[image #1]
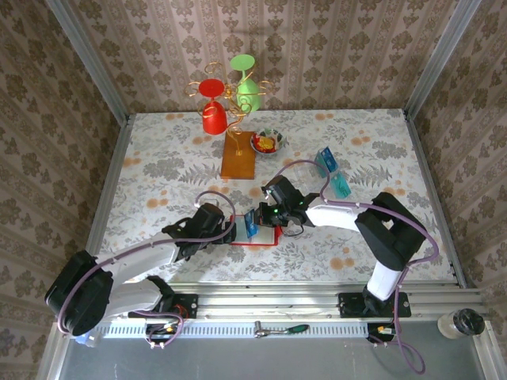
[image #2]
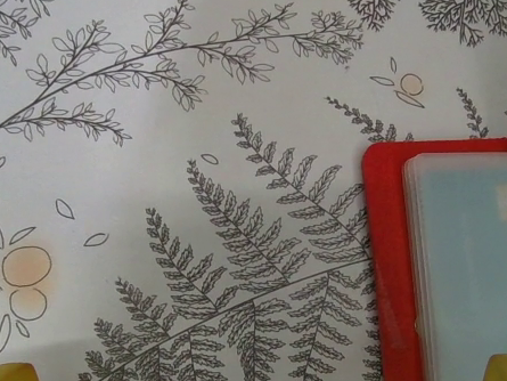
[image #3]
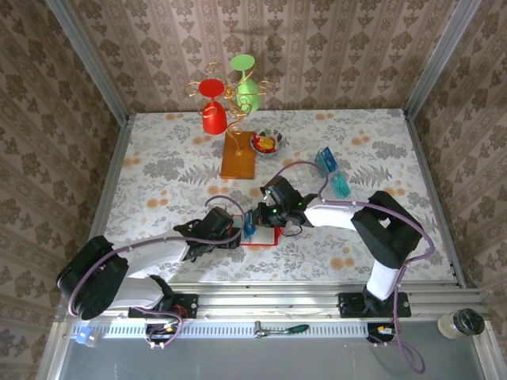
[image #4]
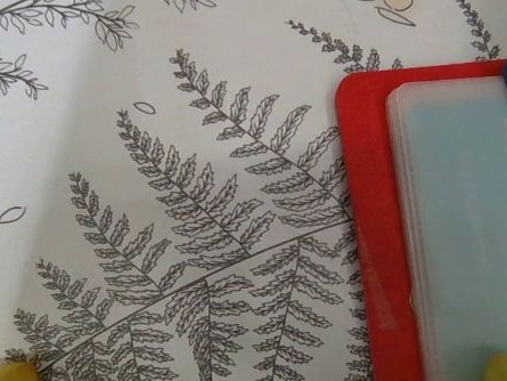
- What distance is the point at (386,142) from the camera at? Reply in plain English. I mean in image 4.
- The depth is 10.0 cm.
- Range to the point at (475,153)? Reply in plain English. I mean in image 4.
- I'd estimate 9.8 cm.
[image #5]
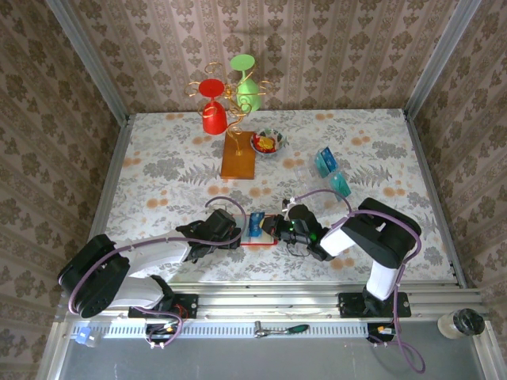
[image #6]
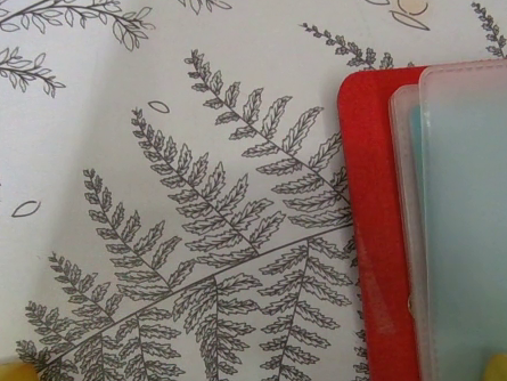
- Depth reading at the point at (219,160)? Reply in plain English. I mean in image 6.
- It's 10.6 cm away.
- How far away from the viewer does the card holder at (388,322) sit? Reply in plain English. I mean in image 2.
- The camera is 12.2 cm from the card holder at (388,322).
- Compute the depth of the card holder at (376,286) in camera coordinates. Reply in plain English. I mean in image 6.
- I'd estimate 9.8 cm.
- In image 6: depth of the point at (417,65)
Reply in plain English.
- Close to 11.1 cm.
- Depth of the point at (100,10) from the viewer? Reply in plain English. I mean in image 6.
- About 11.1 cm from the camera.
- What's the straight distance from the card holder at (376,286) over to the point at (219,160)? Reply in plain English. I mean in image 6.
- The distance is about 4.6 cm.
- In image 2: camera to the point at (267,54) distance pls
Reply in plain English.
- Maybe 13.9 cm.
